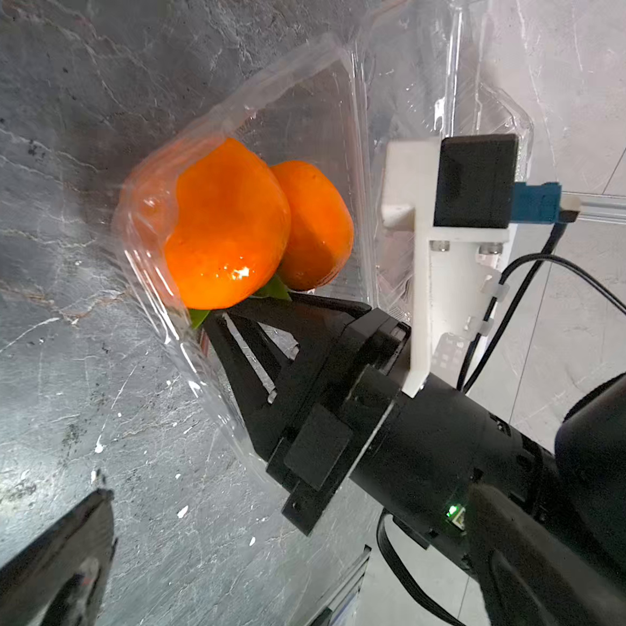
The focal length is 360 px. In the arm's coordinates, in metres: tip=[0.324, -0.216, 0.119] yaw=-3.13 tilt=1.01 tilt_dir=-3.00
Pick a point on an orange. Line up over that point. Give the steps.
Orange: at (228, 238)
Going straight down, the gripper lands at: (79, 390)
Gap right in the picture ≈ 0.032 m
Gap up in the picture ≈ 0.059 m
Picture right, in the arm's axes = (cos(yaw), sin(yaw)) = (cos(-3.13), sin(-3.13)) = (-1.000, -0.012)
Picture up, in the arm's axes = (-sin(yaw), cos(yaw)) = (0.012, -1.000)
Move = gap right * picture right + gap up * picture up = 0.032 * (-1.000, -0.012) + 0.059 * (0.012, -1.000) = (-0.031, -0.059) m
Goal = tip + move = (0.324, -0.216) + (-0.031, -0.059) = (0.293, -0.275) m
Distance to move = sqrt((-0.031)^2 + (-0.059)^2) = 0.067 m
Lined up already (within 0.02 m)? 0.067 >= 0.02, so no
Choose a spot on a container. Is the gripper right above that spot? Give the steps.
Container: at (397, 59)
Going straight down, the gripper lands at: (79, 390)
Gap right in the picture ≈ 0.310 m
Gap up in the picture ≈ 0.162 m
Picture right, in the arm's axes = (cos(yaw), sin(yaw)) = (cos(-3.13), sin(-3.13)) = (-1.000, -0.012)
Picture up, in the arm's axes = (-sin(yaw), cos(yaw)) = (0.012, -1.000)
Move = gap right * picture right + gap up * picture up = 0.310 * (-1.000, -0.012) + 0.162 * (0.012, -1.000) = (-0.308, -0.166) m
Goal = tip + move = (0.324, -0.216) + (-0.308, -0.166) = (0.016, -0.382) m
Distance to move = sqrt((-0.308)^2 + (-0.166)^2) = 0.350 m
Lined up (within 0.02 m)? 0.350 >= 0.02, so no
